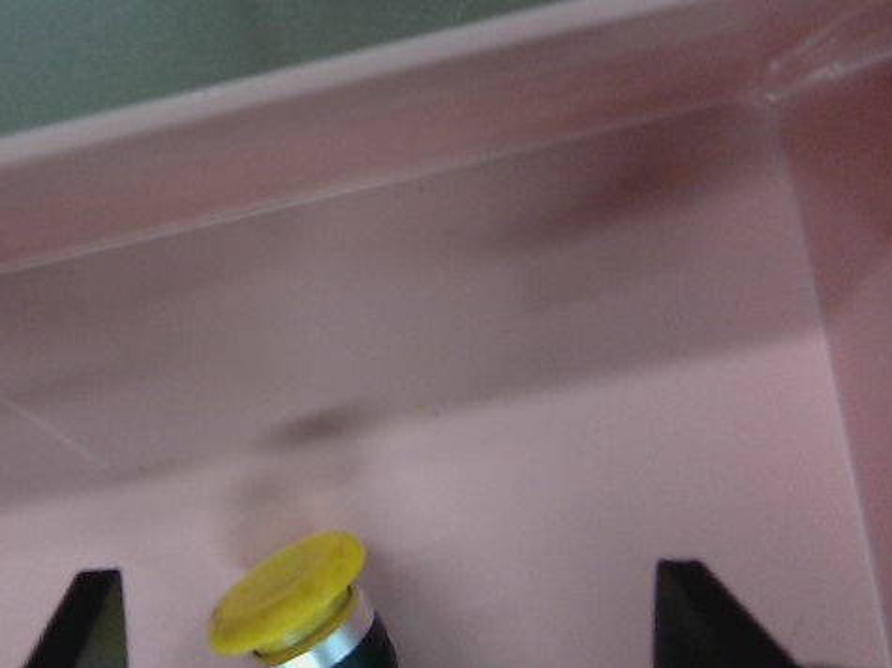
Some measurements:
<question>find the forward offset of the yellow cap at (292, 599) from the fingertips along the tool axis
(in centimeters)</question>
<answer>1.8</answer>
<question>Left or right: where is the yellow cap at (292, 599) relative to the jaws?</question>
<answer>left</answer>
